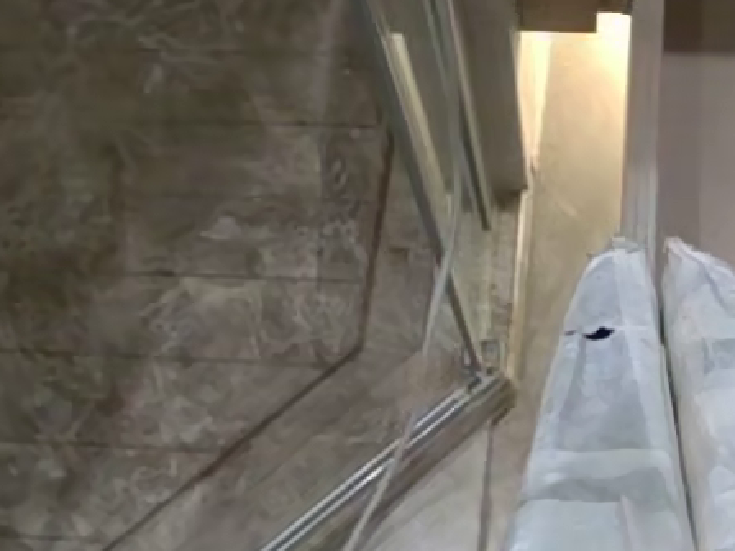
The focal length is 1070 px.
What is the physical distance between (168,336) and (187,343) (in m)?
0.018

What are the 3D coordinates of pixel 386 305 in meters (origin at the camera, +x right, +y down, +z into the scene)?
(0.014, 0.028, 0.928)

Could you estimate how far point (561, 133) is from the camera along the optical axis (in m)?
0.977

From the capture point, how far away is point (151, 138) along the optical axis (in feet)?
3.393

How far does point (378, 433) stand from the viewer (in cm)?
86.9

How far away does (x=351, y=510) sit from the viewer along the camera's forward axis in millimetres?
828

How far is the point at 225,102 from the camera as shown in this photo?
1040 millimetres

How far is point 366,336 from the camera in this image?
91.3 cm

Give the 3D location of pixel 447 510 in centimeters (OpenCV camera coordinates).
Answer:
(6.1, 19.2, 84.5)

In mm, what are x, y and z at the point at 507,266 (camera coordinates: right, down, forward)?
(117, -6, 901)

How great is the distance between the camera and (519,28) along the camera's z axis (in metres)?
0.765

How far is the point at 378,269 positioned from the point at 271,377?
5.23 inches

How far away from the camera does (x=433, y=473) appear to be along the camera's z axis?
863 millimetres

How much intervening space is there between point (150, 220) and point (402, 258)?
0.230 metres

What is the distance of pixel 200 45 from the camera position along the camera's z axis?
1.074 metres

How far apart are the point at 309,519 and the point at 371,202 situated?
29.8 centimetres
